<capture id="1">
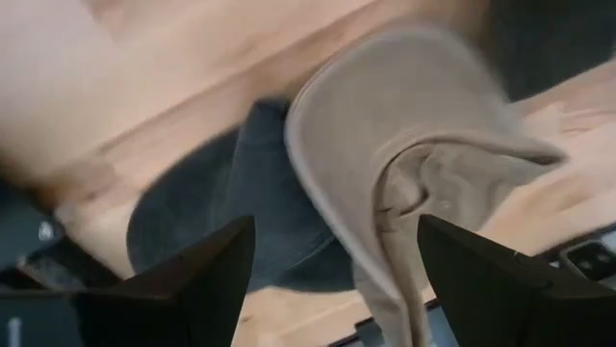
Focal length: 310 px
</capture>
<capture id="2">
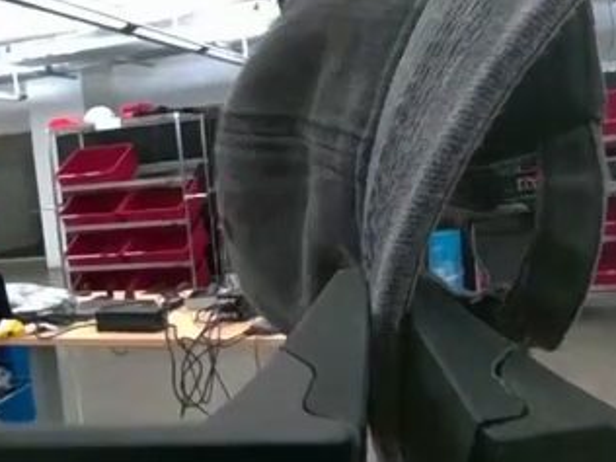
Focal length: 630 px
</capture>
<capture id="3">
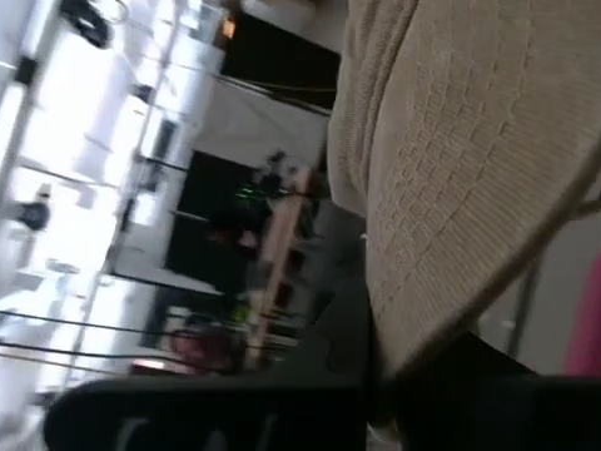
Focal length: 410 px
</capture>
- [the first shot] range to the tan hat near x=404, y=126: 223 millimetres.
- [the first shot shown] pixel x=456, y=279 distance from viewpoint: 83 millimetres.
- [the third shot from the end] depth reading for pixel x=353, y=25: 212 millimetres.
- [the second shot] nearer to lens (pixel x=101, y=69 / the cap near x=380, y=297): The cap near x=380, y=297.
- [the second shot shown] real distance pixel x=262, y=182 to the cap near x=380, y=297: 46 millimetres.
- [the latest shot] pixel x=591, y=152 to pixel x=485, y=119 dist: 21 millimetres.
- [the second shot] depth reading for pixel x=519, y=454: 54 millimetres.
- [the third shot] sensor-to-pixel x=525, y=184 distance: 67 millimetres.
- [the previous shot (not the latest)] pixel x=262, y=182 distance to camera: 128 millimetres.
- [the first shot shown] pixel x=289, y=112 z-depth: 189 millimetres.
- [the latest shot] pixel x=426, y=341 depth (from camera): 66 millimetres.
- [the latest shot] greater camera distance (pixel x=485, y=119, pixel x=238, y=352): Pixel x=238, y=352.
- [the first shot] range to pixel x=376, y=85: 212 millimetres.
